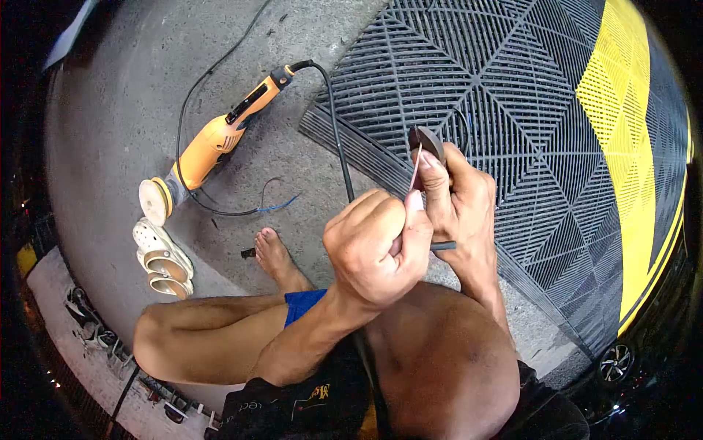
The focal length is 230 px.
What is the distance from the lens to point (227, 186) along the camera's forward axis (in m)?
0.435

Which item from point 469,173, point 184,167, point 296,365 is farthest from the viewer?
point 184,167

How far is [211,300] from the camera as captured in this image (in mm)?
298

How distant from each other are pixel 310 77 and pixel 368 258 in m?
0.343

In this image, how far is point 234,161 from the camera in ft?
1.346

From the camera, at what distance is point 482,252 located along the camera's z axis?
17.7 cm

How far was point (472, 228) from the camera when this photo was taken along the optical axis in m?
0.163

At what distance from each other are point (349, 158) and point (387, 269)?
28.0cm

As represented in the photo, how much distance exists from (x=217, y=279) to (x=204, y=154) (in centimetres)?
40.8

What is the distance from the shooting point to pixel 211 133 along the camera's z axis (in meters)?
0.305

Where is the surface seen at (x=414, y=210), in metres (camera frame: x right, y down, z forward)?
(0.037, -0.002, 0.142)

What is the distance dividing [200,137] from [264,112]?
0.129m

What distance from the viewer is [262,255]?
0.477 m

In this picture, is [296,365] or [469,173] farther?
[296,365]

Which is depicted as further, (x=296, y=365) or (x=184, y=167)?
(x=184, y=167)

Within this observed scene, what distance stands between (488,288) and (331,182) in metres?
0.314

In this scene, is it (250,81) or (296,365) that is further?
(250,81)

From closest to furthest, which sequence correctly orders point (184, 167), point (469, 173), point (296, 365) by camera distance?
point (469, 173) → point (296, 365) → point (184, 167)

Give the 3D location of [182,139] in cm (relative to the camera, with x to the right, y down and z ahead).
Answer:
(-41.2, -17.6, 39.4)

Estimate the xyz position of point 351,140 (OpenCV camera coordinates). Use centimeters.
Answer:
(-0.9, -12.5, 36.6)

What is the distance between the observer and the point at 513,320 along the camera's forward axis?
57.9 centimetres

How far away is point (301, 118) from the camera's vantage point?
1.189 ft

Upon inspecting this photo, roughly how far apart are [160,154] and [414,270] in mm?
650
